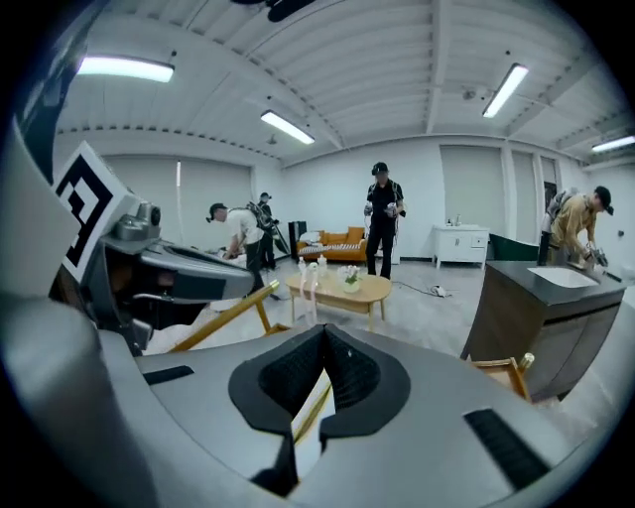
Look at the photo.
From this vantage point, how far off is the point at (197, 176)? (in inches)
88.1 in.
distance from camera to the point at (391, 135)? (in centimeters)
Somewhere near 241.9 cm.
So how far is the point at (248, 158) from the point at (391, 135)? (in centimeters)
Roughly 321.1 cm in a straight line.
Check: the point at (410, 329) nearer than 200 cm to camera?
Yes
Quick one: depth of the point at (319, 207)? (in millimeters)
I'd estimate 3728 mm.
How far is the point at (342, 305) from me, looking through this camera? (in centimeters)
About 107.9 cm.
